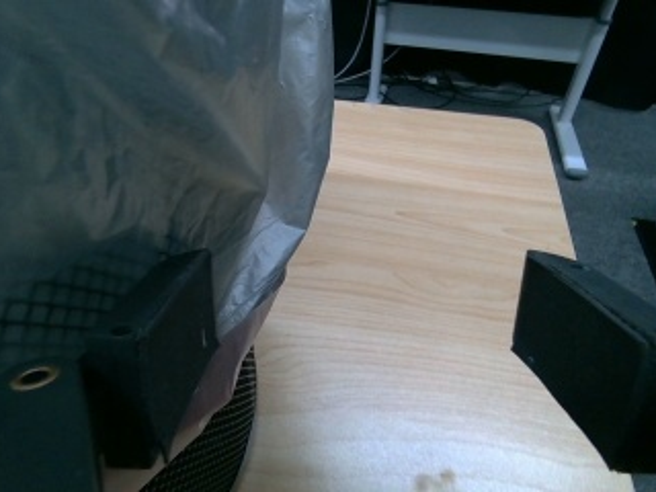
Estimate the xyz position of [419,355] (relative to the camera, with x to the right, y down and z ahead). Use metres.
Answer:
(0.049, 0.059, 0.239)

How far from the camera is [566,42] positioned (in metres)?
1.507

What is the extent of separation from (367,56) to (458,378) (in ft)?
6.115

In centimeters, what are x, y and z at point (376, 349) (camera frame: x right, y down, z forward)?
(2.6, 5.6, 24.2)

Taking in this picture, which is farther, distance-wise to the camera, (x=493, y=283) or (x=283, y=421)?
(x=493, y=283)

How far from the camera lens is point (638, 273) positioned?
3.776 ft

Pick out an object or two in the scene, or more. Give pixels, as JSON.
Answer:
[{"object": "bag", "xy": [76, 132]}]

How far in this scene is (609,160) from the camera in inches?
59.89

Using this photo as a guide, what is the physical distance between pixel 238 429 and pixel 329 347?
6.7 cm

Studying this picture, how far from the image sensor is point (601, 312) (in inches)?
2.84

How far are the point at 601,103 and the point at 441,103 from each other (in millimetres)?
658

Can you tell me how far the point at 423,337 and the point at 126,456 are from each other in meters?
0.201

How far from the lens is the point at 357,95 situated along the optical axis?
1838 mm

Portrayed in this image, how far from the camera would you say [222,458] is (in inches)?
7.29

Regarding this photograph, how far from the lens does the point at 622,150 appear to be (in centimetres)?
157.2

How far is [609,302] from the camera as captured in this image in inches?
2.90

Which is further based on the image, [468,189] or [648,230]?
[648,230]

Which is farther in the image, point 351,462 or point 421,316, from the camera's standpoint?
point 421,316
